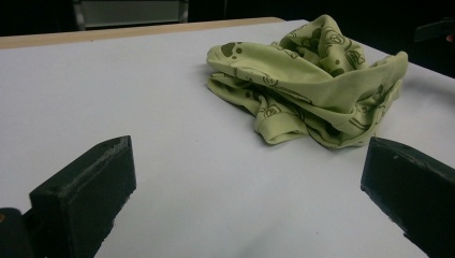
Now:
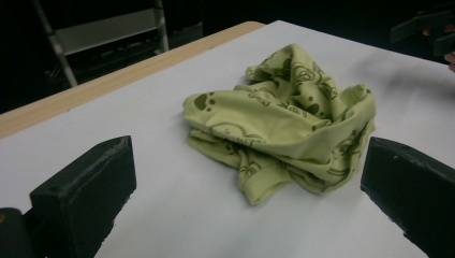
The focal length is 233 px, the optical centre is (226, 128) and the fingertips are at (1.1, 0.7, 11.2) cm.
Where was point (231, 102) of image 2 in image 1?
[258, 52]
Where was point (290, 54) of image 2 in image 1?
[321, 24]
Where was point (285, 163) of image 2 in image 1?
[304, 115]
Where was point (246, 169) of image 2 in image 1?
[265, 110]
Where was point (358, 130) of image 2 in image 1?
[385, 88]
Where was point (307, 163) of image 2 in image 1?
[328, 112]
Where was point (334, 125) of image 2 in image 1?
[365, 69]
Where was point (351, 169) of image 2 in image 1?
[373, 122]
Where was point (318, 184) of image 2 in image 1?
[334, 140]
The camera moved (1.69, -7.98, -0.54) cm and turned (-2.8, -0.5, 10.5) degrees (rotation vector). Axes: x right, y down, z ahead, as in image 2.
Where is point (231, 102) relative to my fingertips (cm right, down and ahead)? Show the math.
In image 1: (258, 52)
Lens distortion: small
With the camera's turn undone = (258, 52) rotated by (2.8, 0.5, -10.5) degrees = (245, 34)
Shift in y = 34 - 102 = -68 px
Pixels from centre = 34 - 128 = -94 px
Depth = (focal length · move down - pixels from centre · move ahead) / shift = (233 · (-7.98) - (-94) · (-0.54)) / (-68) = (-1859.34 - 50.76) / (-68) = -1910.1 / (-68) = 28.1 cm
Right of the camera = (x - centre x) · depth / focal length = (231 - 226) · 28.1 / 233 = 0.6 cm
Down from the camera = (y - centre y) · depth / focal length = (102 - 128) · 28.1 / 233 = -3.1 cm
From the fingertips = (right, down, depth) - fingertips = (0.6, -3.1, 28.1) - (1.1, 0.7, 11.2) = (-0.5, -3.8, 16.9) cm
Between the fingers? no
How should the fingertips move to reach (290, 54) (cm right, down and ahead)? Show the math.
In image 1: (321, 24)
Lens distortion: small
With the camera's turn undone = (321, 24) rotated by (2.8, 0.5, -10.5) degrees = (304, -7)
Shift in y = -7 - 54 = -61 px
Pixels from centre = -7 - 128 = -135 px
Depth = (focal length · move down - pixels from centre · move ahead) / shift = (233 · (-7.98) - (-135) · (-0.54)) / (-61) = (-1859.34 - 72.9) / (-61) = -1932.24 / (-61) = 31.7 cm
Right of the camera = (x - centre x) · depth / focal length = (290 - 226) · 31.7 / 233 = 8.7 cm
Down from the camera = (y - centre y) · depth / focal length = (54 - 128) · 31.7 / 233 = -10.1 cm
From the fingertips = (right, down, depth) - fingertips = (8.7, -10.1, 31.7) - (1.1, 0.7, 11.2) = (7.6, -10.8, 20.5) cm
Between the fingers? no
